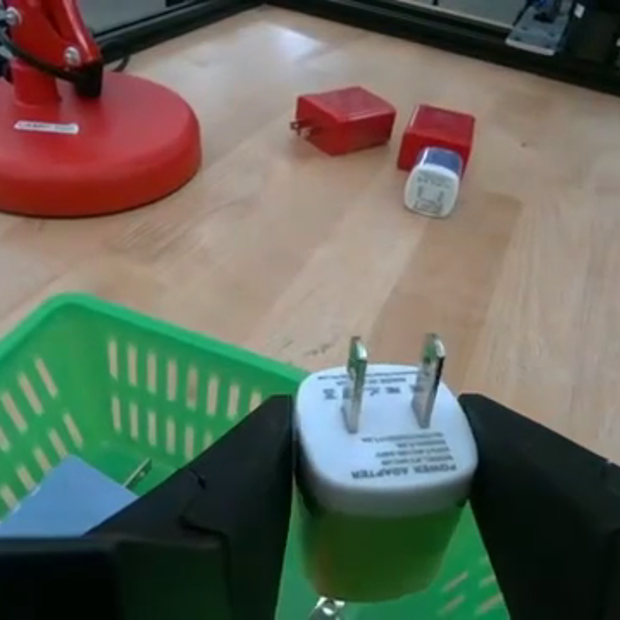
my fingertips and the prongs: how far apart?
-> 21mm
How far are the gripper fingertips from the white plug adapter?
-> 26mm
